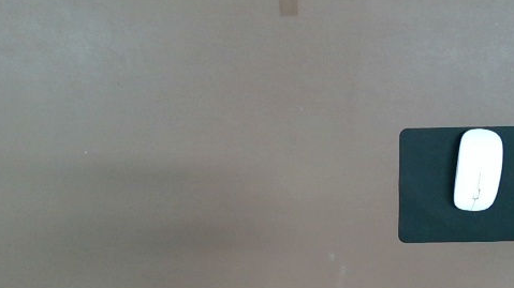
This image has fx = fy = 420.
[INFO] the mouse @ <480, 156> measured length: 11.1 cm
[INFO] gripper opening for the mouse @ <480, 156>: 6.0 cm
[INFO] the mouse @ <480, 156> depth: 54.9 cm
